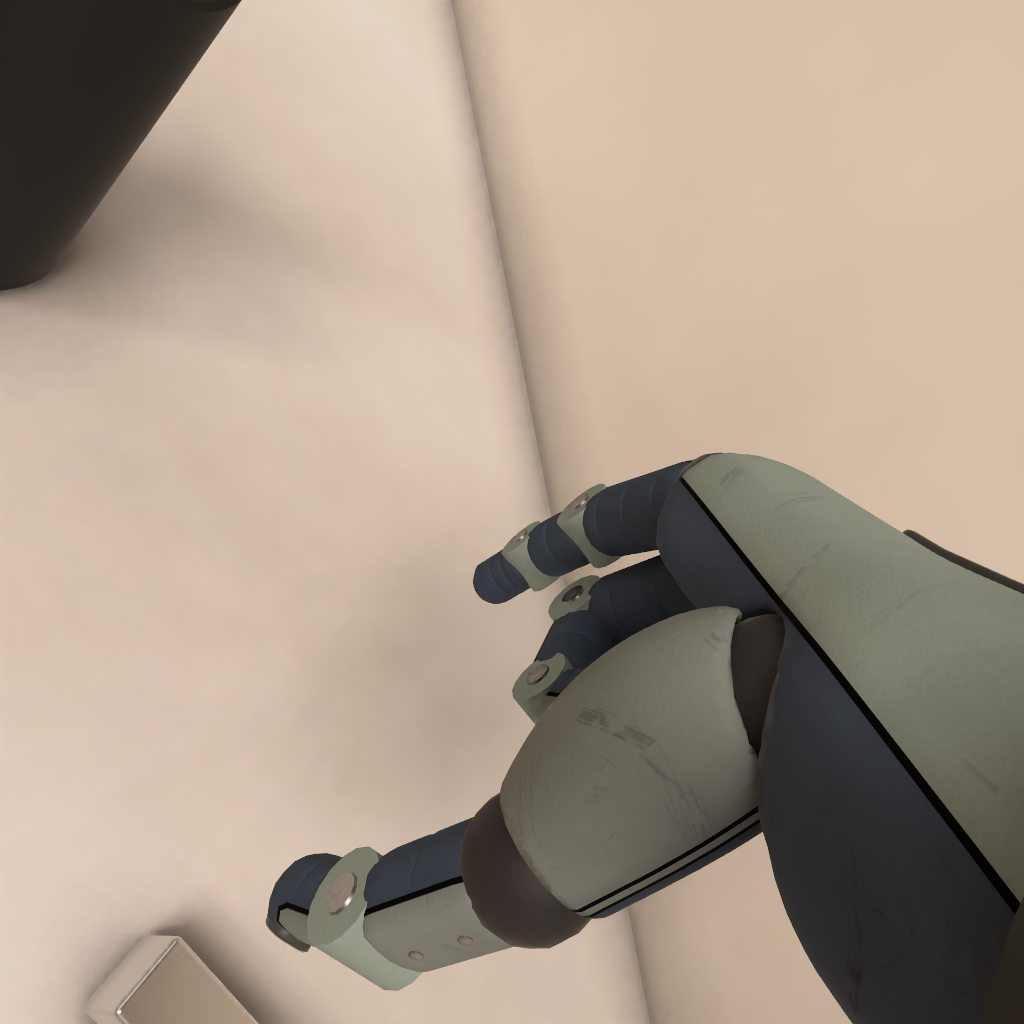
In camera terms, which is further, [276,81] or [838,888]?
[276,81]

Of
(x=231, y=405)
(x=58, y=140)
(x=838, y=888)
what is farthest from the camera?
(x=231, y=405)

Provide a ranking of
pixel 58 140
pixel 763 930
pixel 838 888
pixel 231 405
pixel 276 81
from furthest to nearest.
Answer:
pixel 276 81
pixel 763 930
pixel 231 405
pixel 58 140
pixel 838 888

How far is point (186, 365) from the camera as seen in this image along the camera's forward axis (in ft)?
0.943

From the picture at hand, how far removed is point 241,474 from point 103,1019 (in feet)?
0.582

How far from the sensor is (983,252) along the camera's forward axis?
11.89 inches

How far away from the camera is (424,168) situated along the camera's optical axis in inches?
18.32

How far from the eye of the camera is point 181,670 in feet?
0.806

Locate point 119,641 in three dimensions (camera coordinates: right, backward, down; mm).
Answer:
(-126, -234, 42)

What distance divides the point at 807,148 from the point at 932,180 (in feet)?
0.216

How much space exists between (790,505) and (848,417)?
26.6cm

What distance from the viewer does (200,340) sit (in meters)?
0.296

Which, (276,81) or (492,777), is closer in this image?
(492,777)

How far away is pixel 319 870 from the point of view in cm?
11.3

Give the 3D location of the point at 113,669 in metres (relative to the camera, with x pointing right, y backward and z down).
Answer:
(-0.126, -0.230, 0.050)

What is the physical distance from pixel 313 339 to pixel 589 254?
190 mm

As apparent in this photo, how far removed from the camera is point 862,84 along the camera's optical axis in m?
0.346

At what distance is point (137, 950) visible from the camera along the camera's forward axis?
205 mm

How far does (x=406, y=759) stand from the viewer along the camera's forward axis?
30.1 cm

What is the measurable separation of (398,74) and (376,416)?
272 millimetres

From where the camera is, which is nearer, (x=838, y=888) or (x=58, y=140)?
(x=838, y=888)

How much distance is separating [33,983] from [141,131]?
23.2 cm

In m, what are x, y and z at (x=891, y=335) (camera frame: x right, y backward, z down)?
(0.168, -0.322, -0.078)
